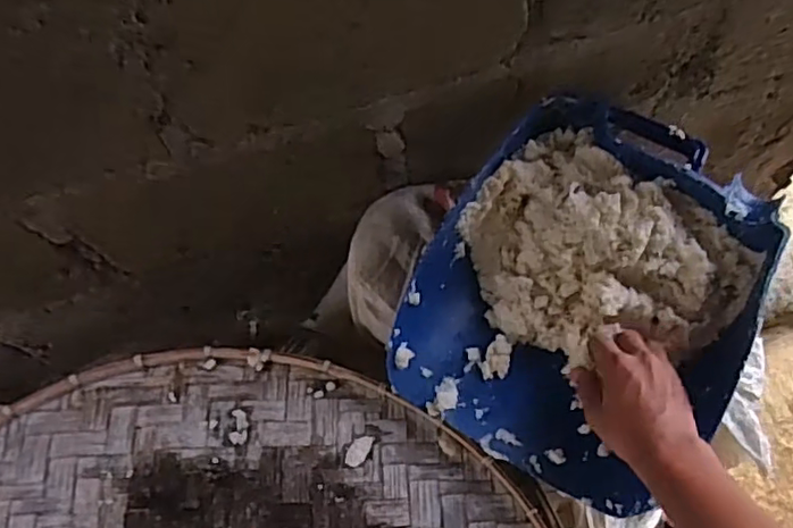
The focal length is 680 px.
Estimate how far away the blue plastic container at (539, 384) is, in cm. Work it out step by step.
Edges: (690, 135), (511, 466)
Real size ≈ 37.0 cm
Size in the image = √((690 - 511)² + (466 - 135)²) = 376 px
Depth = focal length × real size / size in the image = 680 × 37.0 / 376 = 66.9 cm
